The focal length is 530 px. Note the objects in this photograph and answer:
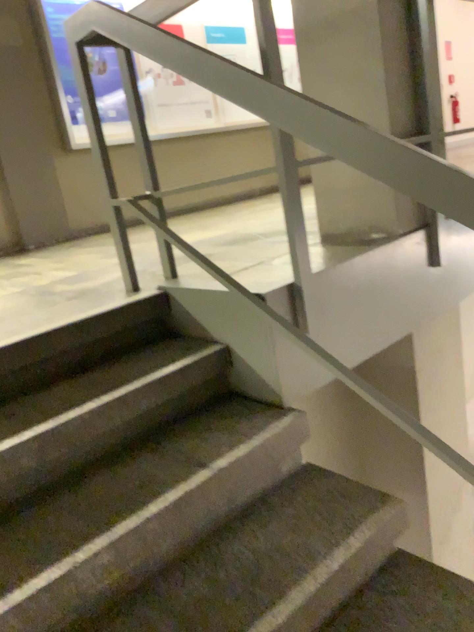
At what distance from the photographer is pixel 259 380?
1.60 meters

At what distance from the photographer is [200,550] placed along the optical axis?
1.25m

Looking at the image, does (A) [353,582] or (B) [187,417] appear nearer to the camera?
(A) [353,582]

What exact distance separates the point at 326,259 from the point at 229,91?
0.95 meters

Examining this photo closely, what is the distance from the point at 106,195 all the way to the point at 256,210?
2008 millimetres

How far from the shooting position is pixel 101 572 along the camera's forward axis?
1.08 meters

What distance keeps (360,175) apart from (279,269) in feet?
1.65

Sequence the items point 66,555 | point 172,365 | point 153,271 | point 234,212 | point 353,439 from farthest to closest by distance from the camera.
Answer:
1. point 234,212
2. point 153,271
3. point 353,439
4. point 172,365
5. point 66,555

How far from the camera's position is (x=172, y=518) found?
1192 millimetres

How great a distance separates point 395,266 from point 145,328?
89 cm

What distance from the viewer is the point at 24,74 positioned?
4.34 m

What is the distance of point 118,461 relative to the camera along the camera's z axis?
1.40 meters

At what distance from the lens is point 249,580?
1136 mm

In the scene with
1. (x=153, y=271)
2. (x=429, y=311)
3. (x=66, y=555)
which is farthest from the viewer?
(x=153, y=271)

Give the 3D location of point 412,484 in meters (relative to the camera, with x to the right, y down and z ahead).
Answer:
(0.74, 0.74, 2.23)

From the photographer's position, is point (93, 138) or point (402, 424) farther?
point (93, 138)

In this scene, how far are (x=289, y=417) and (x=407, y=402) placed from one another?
0.79m

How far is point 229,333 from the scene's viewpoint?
5.32 feet

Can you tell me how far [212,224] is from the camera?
3354 mm

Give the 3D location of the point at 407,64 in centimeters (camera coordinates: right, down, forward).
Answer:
(60, -85, 184)

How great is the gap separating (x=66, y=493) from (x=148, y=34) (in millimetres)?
1216

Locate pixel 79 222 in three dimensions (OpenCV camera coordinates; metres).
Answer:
(-1.40, -0.78, 4.74)

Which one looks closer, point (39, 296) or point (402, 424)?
point (402, 424)
